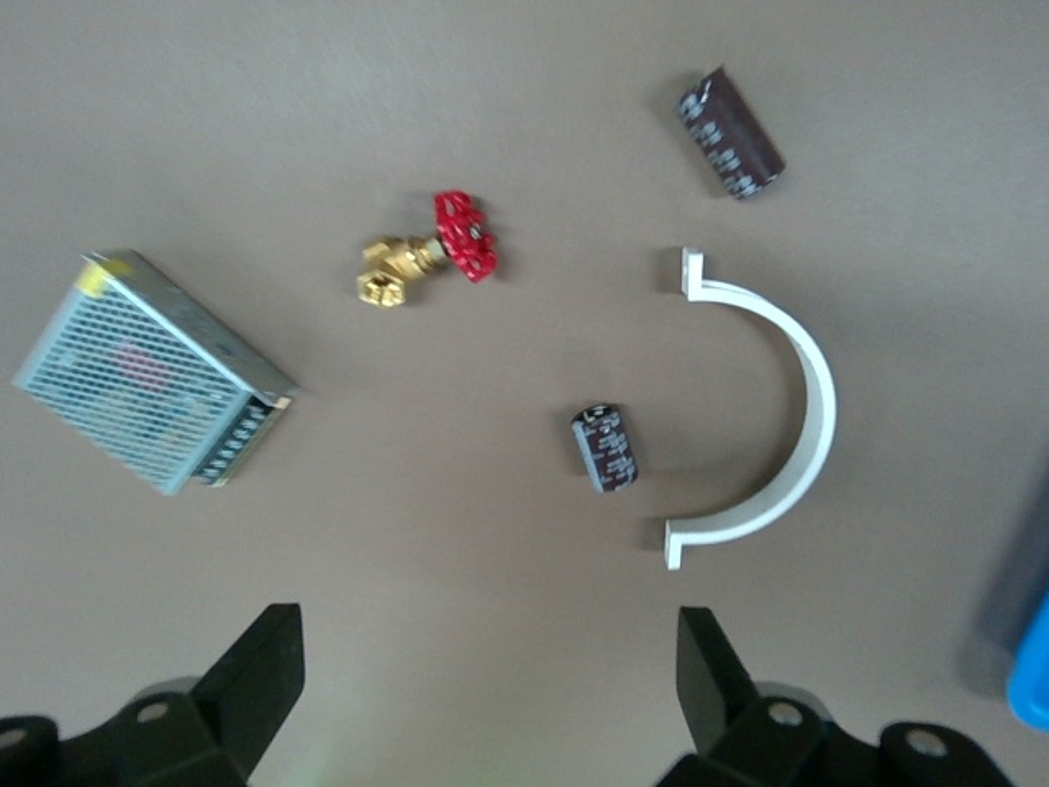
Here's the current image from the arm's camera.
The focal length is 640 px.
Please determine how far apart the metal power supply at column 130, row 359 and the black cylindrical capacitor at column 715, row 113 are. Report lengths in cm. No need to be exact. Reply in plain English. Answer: From the metal power supply at column 130, row 359 to the black cylindrical capacitor at column 715, row 113 it is 36 centimeters.
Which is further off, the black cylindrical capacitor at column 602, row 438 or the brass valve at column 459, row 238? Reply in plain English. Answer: For the black cylindrical capacitor at column 602, row 438 versus the brass valve at column 459, row 238, the deeper object is the black cylindrical capacitor.
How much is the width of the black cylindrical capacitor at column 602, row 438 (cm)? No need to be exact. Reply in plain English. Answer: The physical width of the black cylindrical capacitor at column 602, row 438 comes out to 3 centimeters.
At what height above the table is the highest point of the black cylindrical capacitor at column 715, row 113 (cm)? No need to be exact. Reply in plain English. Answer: The top of the black cylindrical capacitor at column 715, row 113 is 3 centimeters above the table.
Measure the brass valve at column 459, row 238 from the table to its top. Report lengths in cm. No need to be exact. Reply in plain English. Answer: In this pose, the height of the brass valve at column 459, row 238 is 5 centimeters.
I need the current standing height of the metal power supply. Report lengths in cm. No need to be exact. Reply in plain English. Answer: In this pose, the height of the metal power supply is 4 centimeters.
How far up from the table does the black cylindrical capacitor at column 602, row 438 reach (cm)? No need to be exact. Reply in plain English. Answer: The black cylindrical capacitor at column 602, row 438 rises 3 centimeters from the table.
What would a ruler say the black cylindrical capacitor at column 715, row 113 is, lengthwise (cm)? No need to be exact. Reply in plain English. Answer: The length of the black cylindrical capacitor at column 715, row 113 is about 6 centimeters.
